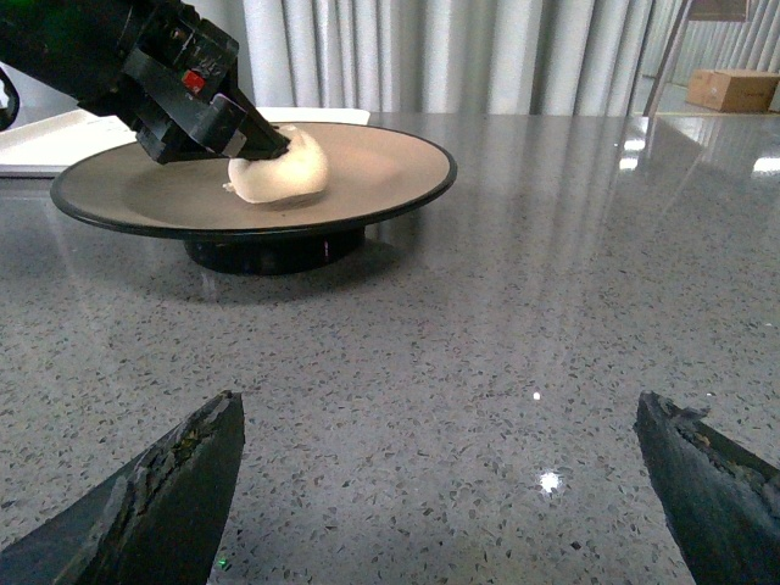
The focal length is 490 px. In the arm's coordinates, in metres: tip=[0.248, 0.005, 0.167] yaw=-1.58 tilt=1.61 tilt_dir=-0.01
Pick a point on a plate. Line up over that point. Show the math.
Plate: pixel (388, 173)
Where the gripper would land: (426, 573)
Error right in the picture: about -0.012 m
Error up in the picture: about 0.246 m
Picture right, in the arm's axes = (cos(yaw), sin(yaw)) = (cos(-1.58), sin(-1.58)) = (-0.009, -1.000)
Picture up, in the arm's axes = (-sin(yaw), cos(yaw)) = (1.000, -0.009)
Move = error right * picture right + error up * picture up = -0.012 * (-0.009, -1.000) + 0.246 * (1.000, -0.009) = (0.246, 0.010) m
Goal = tip + move = (0.248, 0.005) + (0.246, 0.010) = (0.494, 0.015) m
Length of the move = sqrt(0.246^2 + 0.010^2) = 0.246 m
Lined up to begin with (within 0.02 m)? 0.246 >= 0.02, so no
